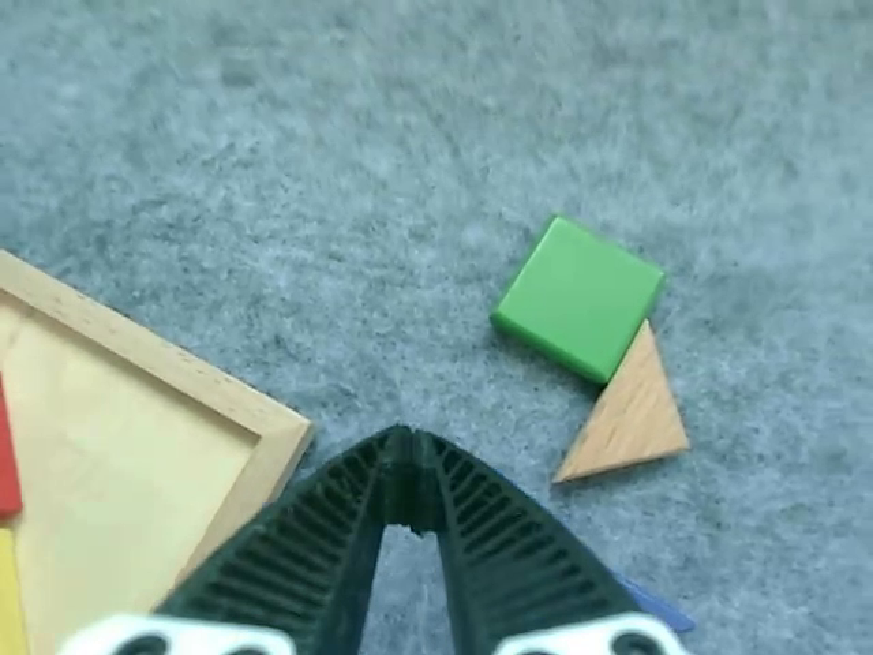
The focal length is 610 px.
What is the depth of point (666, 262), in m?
0.176
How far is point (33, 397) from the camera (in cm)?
17.1
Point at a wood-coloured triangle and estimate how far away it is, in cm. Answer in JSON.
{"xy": [630, 411], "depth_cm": 15.6}
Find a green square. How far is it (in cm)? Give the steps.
Pixel: (580, 299)
Edges: (524, 268), (636, 331)
Size in the image = sqrt((636 - 524)**2 + (331 - 268)**2) = 129 px
Actual size ~ 3.4 cm
Distance from the camera = focal length * actual size / size in the image = 610 * 3.4 / 129 = 16.1 cm
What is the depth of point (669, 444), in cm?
15.4
